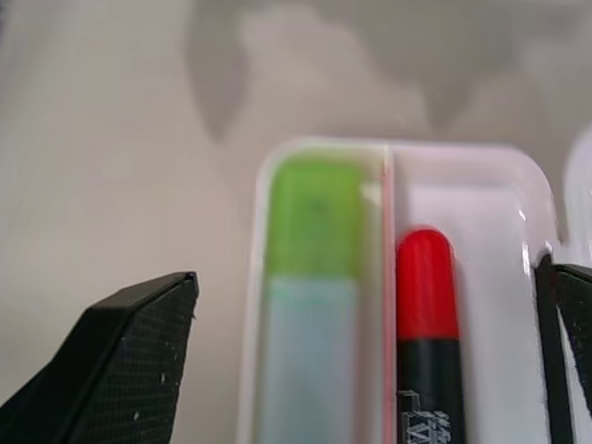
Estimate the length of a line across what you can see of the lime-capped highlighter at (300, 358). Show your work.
True size ≈ 2.9 cm
Endpoints: (260, 357), (354, 361)
Apparent size = √((354 − 260)² + (361 − 357)²) = 94 px
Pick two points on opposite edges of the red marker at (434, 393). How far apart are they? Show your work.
True size ≈ 1.8 cm
Endpoints: (397, 394), (461, 393)
Apparent size = √((461 − 397)² + (394 − 393)²) = 64 px
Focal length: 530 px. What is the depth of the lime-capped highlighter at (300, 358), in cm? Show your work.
Depth = focal length × true size ÷ apparent size = 530 × 2.9 ÷ 94 = 16.4 cm
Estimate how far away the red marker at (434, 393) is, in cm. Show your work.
Depth = focal length × true size ÷ apparent size = 530 × 1.8 ÷ 64 = 14.9 cm
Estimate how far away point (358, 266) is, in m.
0.169
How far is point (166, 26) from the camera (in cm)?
20.0
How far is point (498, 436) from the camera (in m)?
0.159
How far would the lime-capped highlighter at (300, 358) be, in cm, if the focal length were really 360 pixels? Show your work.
Depth = focal length × true size ÷ apparent size = 360 × 2.9 ÷ 94 = 11.1 cm
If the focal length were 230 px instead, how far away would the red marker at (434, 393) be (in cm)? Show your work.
Depth = focal length × true size ÷ apparent size = 230 × 1.8 ÷ 64 = 6.5 cm
